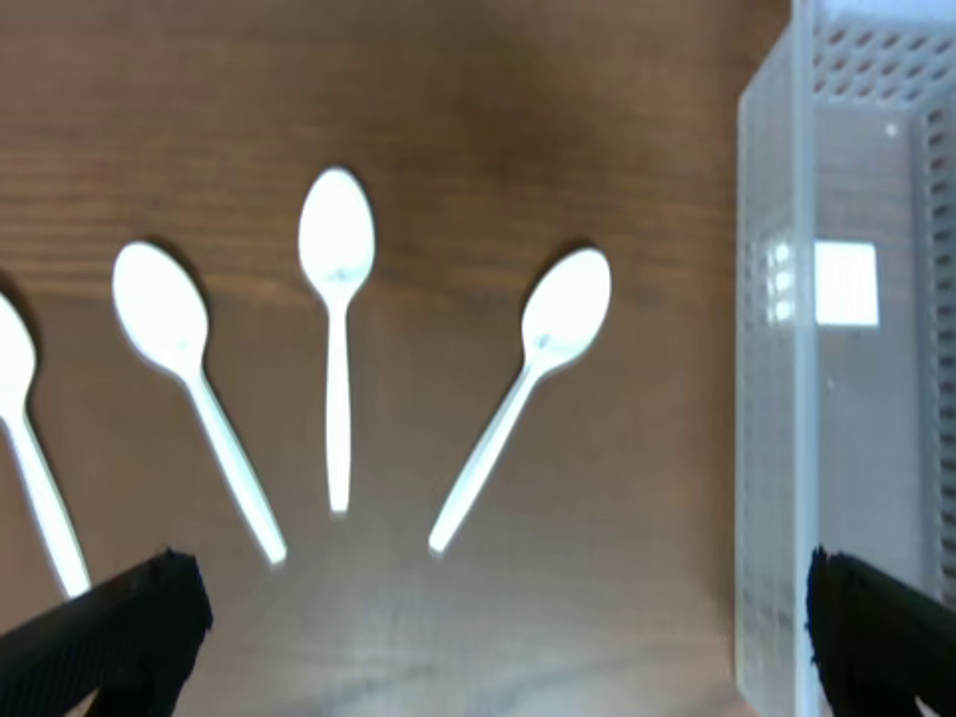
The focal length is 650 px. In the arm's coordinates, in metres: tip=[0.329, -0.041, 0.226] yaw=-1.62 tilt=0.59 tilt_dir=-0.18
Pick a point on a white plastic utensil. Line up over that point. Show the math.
White plastic utensil: pixel (337, 222)
Going straight down, the gripper lands at: (455, 486)
Error right in the image ≈ -0.062 m
Error up in the image ≈ 0.131 m
Image right, in the arm's axes = (cos(yaw), sin(yaw)) = (cos(-1.62), sin(-1.62)) = (-0.049, -0.999)
Image up, in the arm's axes = (-sin(yaw), cos(yaw)) = (0.999, -0.049)
Move = error right × image right + error up × image up = -0.062 × (-0.049, -0.999) + 0.131 × (0.999, -0.049) = (0.134, 0.056) m
Target = tip + move = (0.329, -0.041) + (0.134, 0.056) = (0.463, 0.015) m
Distance to move = √(0.134² + 0.056²) = 0.145 m
Already lined up (within 0.02 m)? 0.145 ≥ 0.02, so no
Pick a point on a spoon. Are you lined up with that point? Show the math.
Spoon: pixel (566, 307)
Going straight down, the gripper lands at: (455, 486)
Error right in the image ≈ 0.055 m
Error up in the image ≈ 0.091 m
Image right, in the arm's axes = (cos(yaw), sin(yaw)) = (cos(-1.62), sin(-1.62)) = (-0.049, -0.999)
Image up, in the arm's axes = (-sin(yaw), cos(yaw)) = (0.999, -0.049)
Move = error right × image right + error up × image up = 0.055 × (-0.049, -0.999) + 0.091 × (0.999, -0.049) = (0.088, -0.059) m
Target = tip + move = (0.329, -0.041) + (0.088, -0.059) = (0.417, -0.100) m
Distance to move = √(0.088² + (-0.059)²) = 0.106 m
Lined up (within 0.02 m)? 0.106 ≥ 0.02, so no
